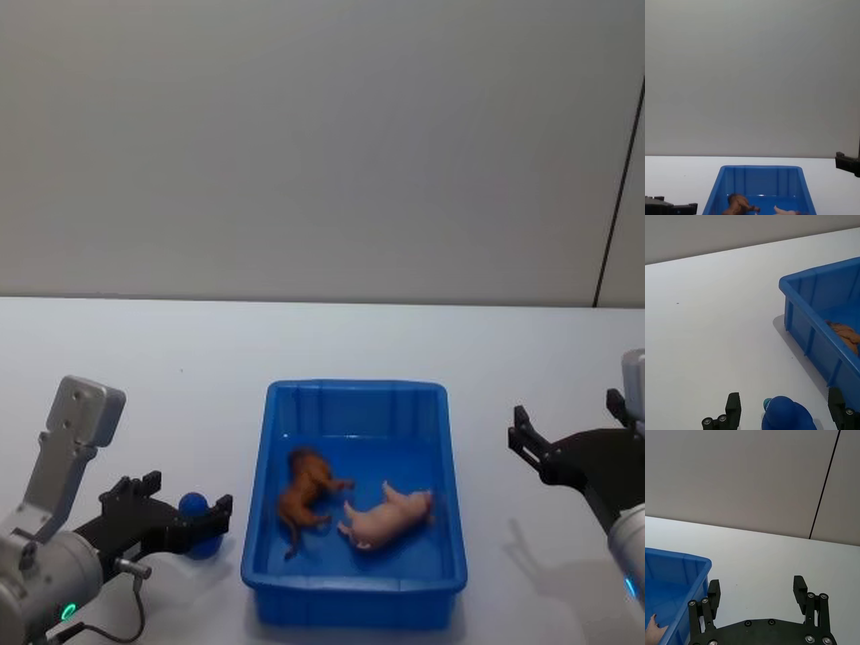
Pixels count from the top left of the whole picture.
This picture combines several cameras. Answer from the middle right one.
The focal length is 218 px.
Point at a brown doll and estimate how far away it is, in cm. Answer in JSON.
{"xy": [848, 336], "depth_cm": 23.5}
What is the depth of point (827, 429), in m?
0.205
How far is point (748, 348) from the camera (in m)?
0.268
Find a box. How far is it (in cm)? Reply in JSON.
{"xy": [832, 270], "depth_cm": 27.1}
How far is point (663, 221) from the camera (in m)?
0.372
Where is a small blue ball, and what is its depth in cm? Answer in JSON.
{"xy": [788, 421], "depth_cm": 16.7}
